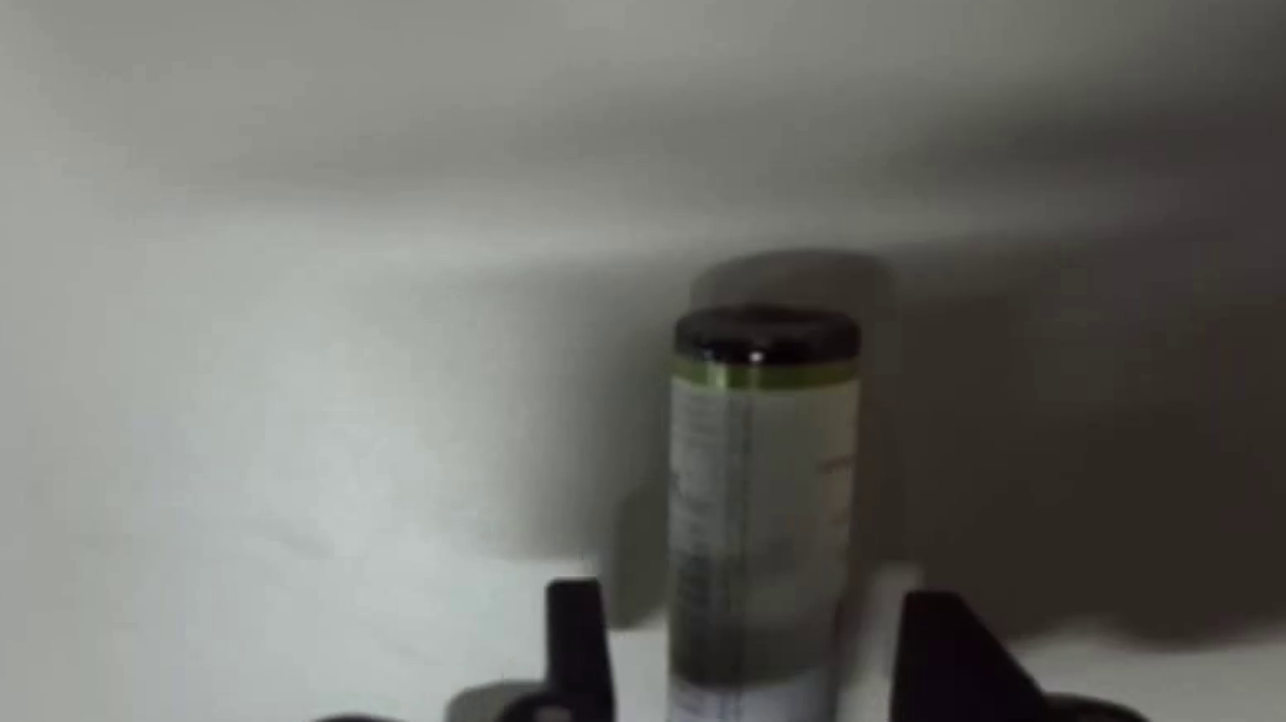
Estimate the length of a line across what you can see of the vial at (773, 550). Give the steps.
True span ≈ 2.3 cm
Edges: (670, 545), (847, 554)
Span in pixels = √((847 − 670)² + (554 − 545)²) = 177 px
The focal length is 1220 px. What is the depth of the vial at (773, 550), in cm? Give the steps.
Depth = focal length × true span / span in pixels = 1220 × 2.3 / 177 = 15.9 cm
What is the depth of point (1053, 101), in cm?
15.2
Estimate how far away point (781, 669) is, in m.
0.163
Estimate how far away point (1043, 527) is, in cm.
17.0
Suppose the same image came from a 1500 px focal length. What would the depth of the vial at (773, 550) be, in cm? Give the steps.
Depth = focal length × true span / span in pixels = 1500 × 2.3 / 177 = 19.5 cm
